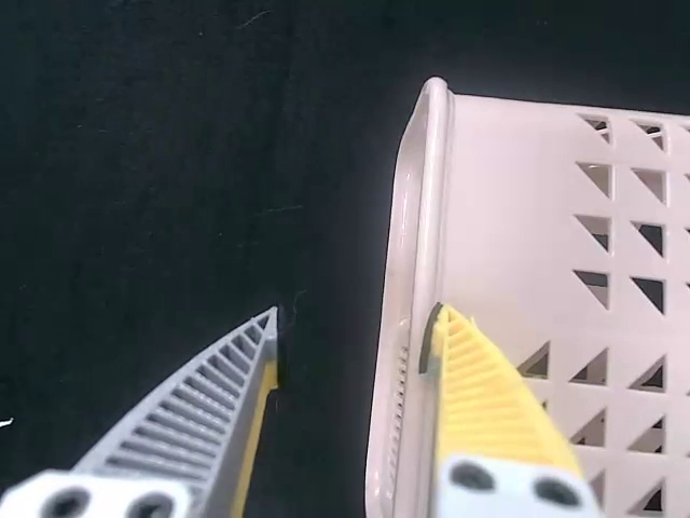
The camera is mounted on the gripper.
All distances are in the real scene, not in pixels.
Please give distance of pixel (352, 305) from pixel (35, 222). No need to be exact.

5 inches

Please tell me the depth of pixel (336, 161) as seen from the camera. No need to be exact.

8 inches

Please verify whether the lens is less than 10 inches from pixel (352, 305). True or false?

true

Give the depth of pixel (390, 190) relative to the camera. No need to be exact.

8 inches

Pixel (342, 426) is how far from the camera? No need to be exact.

7 inches

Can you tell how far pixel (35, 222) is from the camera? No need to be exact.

8 inches

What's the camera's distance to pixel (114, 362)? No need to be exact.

8 inches

